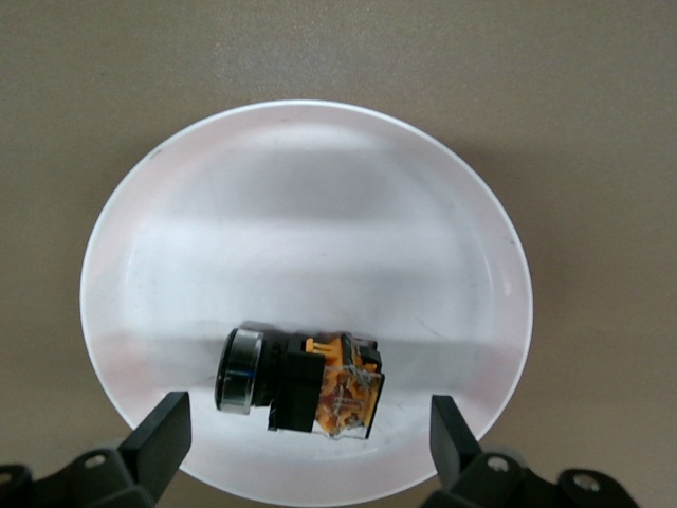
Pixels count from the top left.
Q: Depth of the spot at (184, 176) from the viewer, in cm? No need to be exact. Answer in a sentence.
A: The spot at (184, 176) has a depth from the camera of 16 centimetres.
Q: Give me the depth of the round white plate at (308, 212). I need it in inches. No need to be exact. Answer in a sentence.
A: Relative to the camera, the round white plate at (308, 212) sits at a depth of 7 inches.
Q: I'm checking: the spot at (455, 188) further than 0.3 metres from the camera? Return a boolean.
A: false
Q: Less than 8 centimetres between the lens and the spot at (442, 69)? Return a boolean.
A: false
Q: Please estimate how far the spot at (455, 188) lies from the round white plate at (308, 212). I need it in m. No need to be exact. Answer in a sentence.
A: Measured in 3D, the distance from the spot at (455, 188) to the round white plate at (308, 212) is 0.06 metres.
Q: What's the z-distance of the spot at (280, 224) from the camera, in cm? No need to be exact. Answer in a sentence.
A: In camera coordinates, the spot at (280, 224) has a depth of 17 centimetres.
